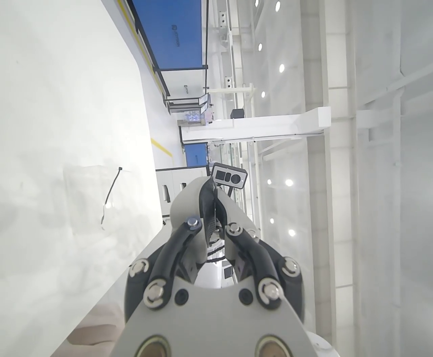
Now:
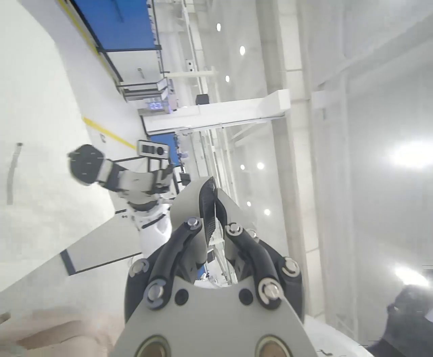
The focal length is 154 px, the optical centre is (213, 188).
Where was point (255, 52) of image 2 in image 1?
[295, 70]
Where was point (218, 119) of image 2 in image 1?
[250, 133]
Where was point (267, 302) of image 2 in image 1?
on the gripper
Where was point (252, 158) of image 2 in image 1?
[281, 174]
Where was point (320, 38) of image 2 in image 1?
[369, 58]
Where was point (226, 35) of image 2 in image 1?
[267, 54]
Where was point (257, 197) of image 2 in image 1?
[282, 215]
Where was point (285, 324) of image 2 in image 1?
on the gripper
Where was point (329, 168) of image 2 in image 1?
[373, 194]
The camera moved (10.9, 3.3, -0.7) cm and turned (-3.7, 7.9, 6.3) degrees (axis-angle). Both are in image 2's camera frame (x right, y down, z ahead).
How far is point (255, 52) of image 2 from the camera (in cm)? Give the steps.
Match in image 1: (295, 70)
Lens distortion: small
With the camera's turn undone = (295, 70) rotated by (3.7, -7.9, -6.3) degrees = (259, 54)
Shift in x = 259 - 255 = 4 px, too small to triangulate
Depth by eye: about 304.0 cm
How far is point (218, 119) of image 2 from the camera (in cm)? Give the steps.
Match in image 1: (250, 133)
Lens distortion: small
With the camera's turn undone = (250, 133) rotated by (3.7, -7.9, -6.3) degrees = (222, 120)
Shift in x = 222 - 218 = 4 px, too small to triangulate
Depth by eye: about 299.3 cm
